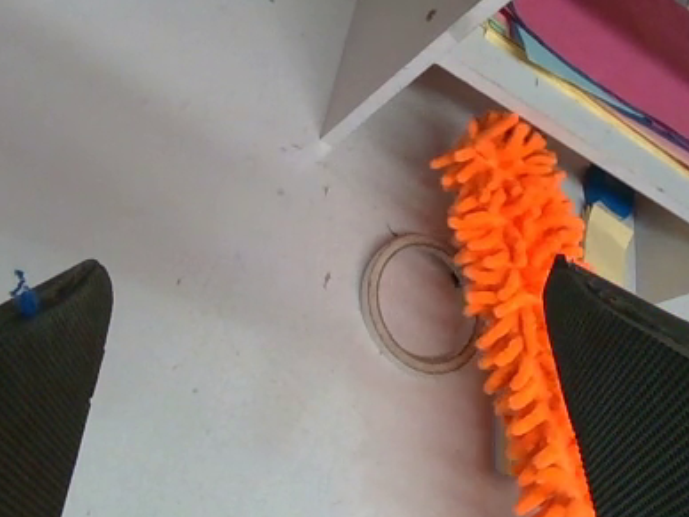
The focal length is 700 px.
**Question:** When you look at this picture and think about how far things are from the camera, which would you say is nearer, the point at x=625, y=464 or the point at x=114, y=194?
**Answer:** point at x=625, y=464

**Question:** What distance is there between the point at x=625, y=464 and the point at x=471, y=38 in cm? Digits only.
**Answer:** 34.1

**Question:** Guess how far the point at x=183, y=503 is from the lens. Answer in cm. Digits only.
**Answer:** 36.1

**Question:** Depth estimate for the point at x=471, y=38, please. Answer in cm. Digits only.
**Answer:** 40.8

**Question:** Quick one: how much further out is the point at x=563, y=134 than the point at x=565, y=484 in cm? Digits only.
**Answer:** 8.2

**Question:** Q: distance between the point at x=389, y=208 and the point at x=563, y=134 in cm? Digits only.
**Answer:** 12.7

